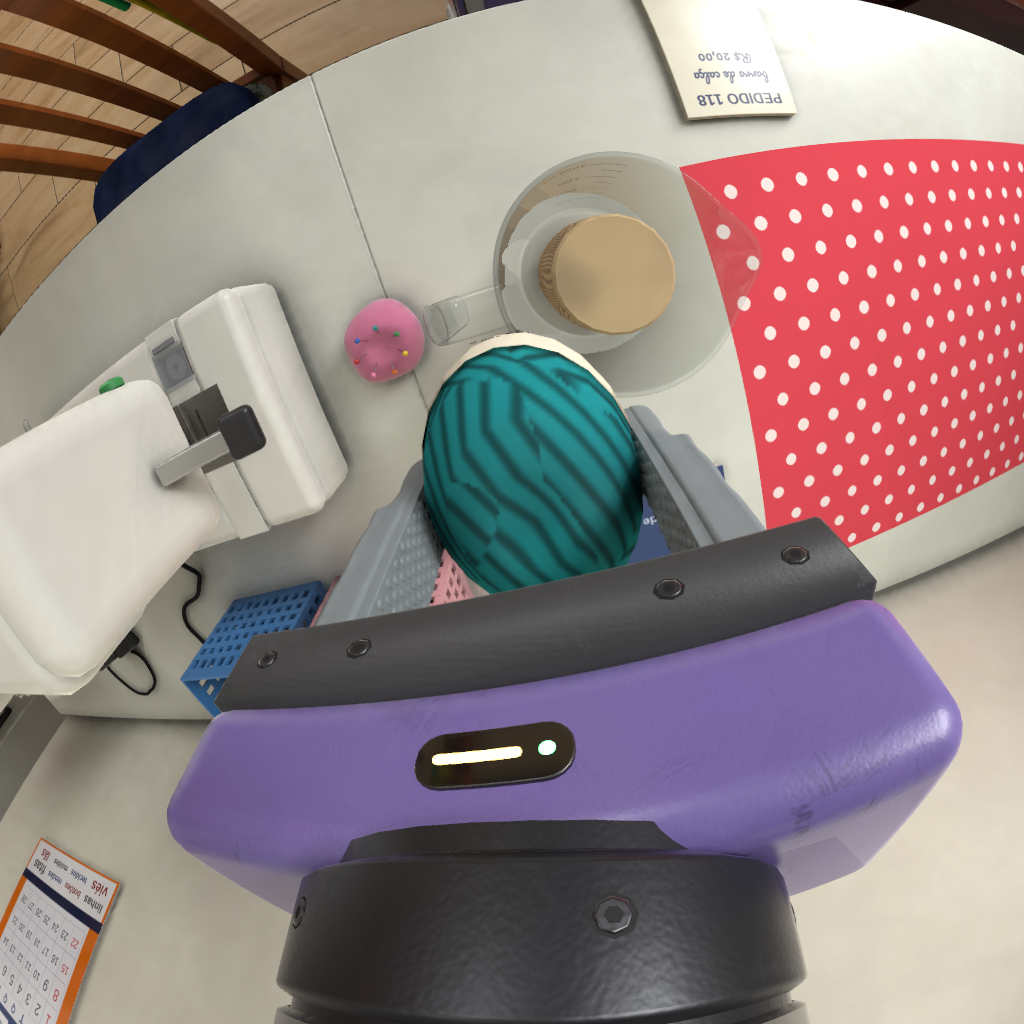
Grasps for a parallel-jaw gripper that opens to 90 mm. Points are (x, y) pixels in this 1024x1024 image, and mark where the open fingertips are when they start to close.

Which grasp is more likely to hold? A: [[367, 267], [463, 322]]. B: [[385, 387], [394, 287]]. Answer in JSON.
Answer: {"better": "B", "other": "slips"}

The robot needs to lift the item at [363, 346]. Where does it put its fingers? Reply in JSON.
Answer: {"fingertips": [[365, 291], [413, 383]]}

